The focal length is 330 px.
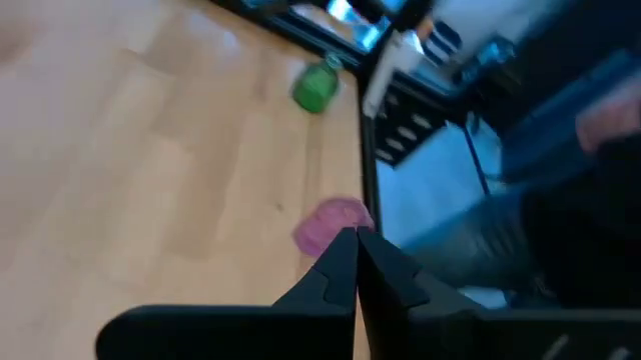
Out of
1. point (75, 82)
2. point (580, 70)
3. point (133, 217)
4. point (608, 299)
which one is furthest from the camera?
point (580, 70)

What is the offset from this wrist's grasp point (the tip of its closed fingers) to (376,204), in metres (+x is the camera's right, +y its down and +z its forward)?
(0.067, 0.012, 0.365)

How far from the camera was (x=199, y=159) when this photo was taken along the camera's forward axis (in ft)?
1.204

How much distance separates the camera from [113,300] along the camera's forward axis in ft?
0.850

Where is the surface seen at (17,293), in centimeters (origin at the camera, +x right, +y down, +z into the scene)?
(-22.2, 8.0, 23.4)

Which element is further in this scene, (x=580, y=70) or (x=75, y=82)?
(x=580, y=70)

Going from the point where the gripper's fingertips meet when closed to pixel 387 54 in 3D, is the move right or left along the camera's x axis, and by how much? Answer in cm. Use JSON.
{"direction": "right", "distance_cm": 10.3}

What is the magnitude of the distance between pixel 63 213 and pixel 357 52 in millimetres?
537

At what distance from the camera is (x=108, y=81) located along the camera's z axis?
359mm

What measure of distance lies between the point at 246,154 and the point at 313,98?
0.509 feet

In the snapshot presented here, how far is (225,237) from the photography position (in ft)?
1.097

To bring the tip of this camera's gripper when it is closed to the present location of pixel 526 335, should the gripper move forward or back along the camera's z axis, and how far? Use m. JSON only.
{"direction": "back", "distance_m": 0.074}

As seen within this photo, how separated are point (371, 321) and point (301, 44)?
59.0cm

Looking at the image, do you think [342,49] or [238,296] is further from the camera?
[342,49]

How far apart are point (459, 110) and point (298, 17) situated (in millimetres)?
391

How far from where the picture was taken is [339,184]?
1.507ft

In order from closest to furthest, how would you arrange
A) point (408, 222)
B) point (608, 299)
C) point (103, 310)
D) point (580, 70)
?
1. point (103, 310)
2. point (608, 299)
3. point (408, 222)
4. point (580, 70)

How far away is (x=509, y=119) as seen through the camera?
276.7 centimetres

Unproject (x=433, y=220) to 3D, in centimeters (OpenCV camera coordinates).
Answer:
(63.5, 21.7, 187.4)

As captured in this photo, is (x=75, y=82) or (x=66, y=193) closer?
(x=66, y=193)

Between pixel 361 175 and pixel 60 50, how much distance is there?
39.7cm

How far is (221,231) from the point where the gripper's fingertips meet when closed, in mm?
256

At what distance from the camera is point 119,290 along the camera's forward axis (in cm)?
26.5

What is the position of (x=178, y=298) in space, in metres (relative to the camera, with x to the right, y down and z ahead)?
(-0.127, 0.102, 0.284)

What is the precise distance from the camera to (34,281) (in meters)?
0.241

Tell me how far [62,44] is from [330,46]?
412mm

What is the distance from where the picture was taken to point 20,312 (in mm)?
229
